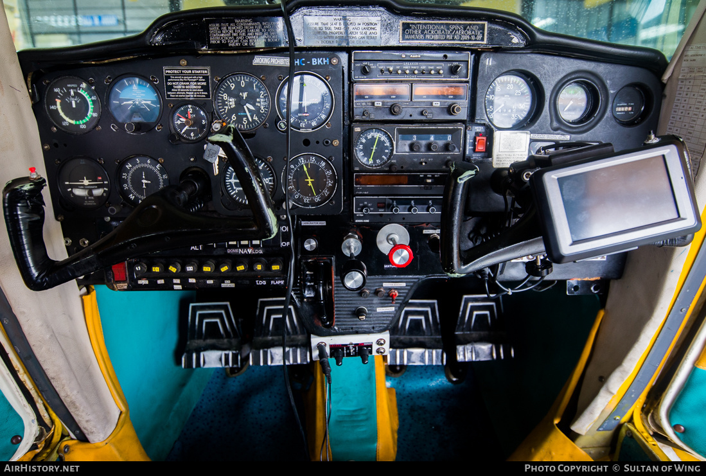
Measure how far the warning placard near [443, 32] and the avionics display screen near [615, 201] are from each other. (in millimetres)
317 mm.
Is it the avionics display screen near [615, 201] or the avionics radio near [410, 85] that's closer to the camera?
The avionics display screen.
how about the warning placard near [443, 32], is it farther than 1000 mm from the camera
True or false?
False.
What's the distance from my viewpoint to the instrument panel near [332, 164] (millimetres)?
652 mm.
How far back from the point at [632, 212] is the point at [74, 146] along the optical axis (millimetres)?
183 mm.
